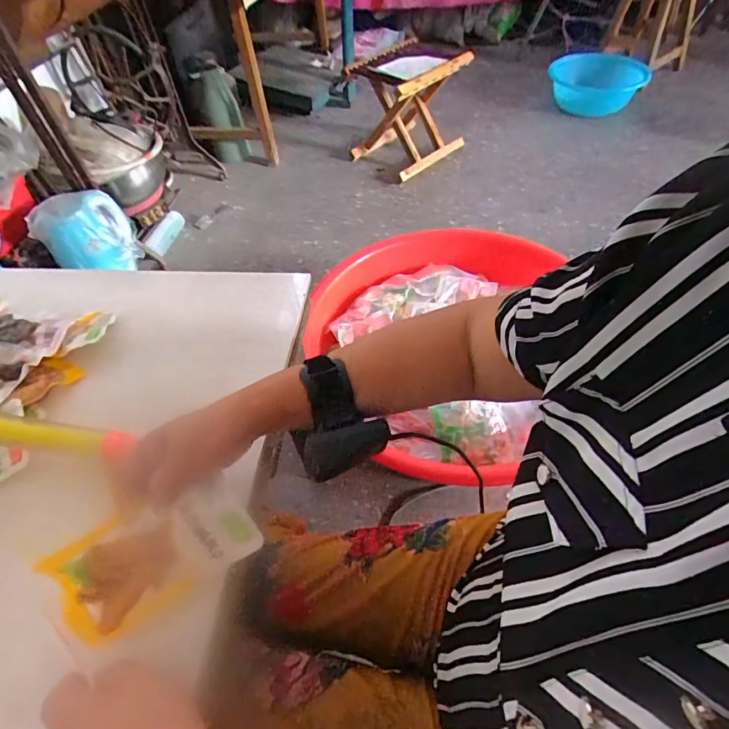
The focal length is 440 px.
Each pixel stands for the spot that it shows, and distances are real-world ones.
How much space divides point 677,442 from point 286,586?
362 millimetres

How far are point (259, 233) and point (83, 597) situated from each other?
4.117ft

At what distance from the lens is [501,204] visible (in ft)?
4.43

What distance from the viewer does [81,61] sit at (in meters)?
1.30

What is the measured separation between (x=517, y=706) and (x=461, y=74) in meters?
1.75

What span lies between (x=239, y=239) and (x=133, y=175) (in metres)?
0.34

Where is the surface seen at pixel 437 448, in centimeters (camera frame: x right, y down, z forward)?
(12.6, 14.6, 76.4)

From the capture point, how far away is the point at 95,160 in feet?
3.73

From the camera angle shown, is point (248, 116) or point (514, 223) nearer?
point (514, 223)

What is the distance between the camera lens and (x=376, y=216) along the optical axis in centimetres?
140.0

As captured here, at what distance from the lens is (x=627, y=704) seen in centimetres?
17.8

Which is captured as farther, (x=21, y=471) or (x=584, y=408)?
(x=21, y=471)

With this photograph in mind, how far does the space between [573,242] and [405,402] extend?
43.97 inches

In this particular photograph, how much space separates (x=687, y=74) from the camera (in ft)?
5.85

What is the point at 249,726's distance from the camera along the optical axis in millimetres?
348

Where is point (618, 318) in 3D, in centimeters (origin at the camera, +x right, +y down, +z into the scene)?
(12.0, -2.1, 20.7)

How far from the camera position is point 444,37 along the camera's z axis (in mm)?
2234

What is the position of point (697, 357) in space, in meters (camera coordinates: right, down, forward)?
(0.144, -0.003, 0.190)

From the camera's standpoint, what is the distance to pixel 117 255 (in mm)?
1137

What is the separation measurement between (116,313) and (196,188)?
128.5 centimetres

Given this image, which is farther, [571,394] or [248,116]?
[248,116]

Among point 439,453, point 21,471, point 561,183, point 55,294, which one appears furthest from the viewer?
point 561,183

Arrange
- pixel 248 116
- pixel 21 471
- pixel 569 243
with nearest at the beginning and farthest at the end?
pixel 21 471, pixel 569 243, pixel 248 116
